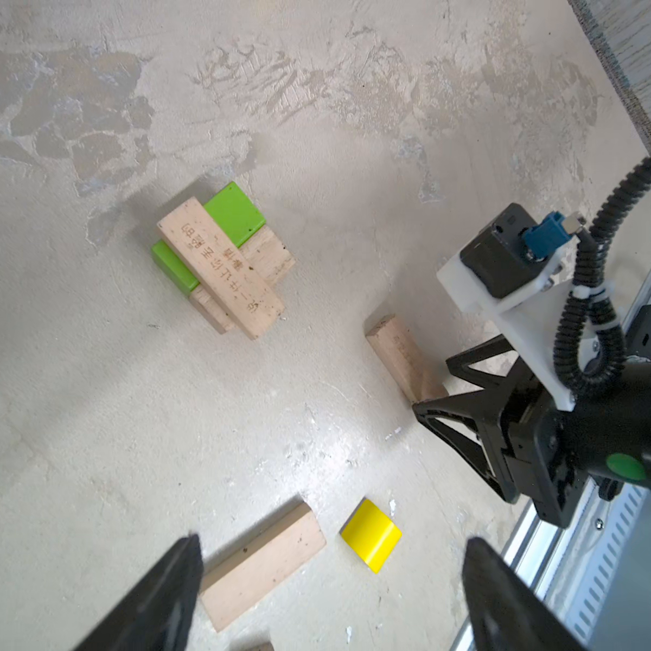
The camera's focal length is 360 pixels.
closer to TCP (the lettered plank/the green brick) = lettered plank
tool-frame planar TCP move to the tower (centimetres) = 6.0 to the left and 2.5 up
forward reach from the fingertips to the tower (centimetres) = 12.5
